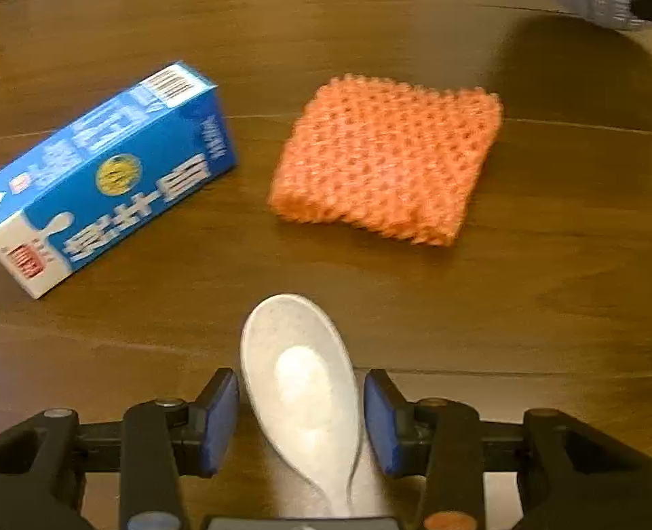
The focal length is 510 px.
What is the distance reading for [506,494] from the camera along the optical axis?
14.6 centimetres

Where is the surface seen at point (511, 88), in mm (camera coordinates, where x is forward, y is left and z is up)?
(270, -107, 101)

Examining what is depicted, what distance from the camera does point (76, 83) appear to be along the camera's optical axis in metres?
0.329

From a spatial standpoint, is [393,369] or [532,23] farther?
[532,23]

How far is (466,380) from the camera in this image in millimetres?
173

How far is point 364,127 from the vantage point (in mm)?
222

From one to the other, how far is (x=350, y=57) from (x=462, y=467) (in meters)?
0.276

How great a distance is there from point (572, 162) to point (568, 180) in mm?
13

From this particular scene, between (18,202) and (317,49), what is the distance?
21.1 centimetres

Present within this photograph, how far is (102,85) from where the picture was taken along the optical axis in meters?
0.319

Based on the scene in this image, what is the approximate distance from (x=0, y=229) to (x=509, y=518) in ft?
0.697

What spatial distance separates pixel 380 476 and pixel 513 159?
16.1 cm

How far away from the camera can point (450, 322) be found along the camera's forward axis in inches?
7.35

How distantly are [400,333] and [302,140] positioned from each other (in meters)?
0.093

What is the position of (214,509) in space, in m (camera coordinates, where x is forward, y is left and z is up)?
(0.151, 0.036, -0.079)

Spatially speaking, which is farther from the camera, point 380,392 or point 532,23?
point 532,23

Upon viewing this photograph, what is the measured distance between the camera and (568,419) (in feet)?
0.297

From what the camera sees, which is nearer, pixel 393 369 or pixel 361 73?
pixel 393 369

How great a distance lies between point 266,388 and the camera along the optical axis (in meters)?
0.157

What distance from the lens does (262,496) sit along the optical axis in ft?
0.496

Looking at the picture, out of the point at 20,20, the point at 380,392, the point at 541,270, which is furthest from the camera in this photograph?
the point at 20,20

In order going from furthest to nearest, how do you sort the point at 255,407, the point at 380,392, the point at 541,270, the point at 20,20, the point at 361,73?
1. the point at 20,20
2. the point at 361,73
3. the point at 541,270
4. the point at 255,407
5. the point at 380,392

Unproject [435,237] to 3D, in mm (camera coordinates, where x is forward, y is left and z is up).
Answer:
(196, -42, 11)
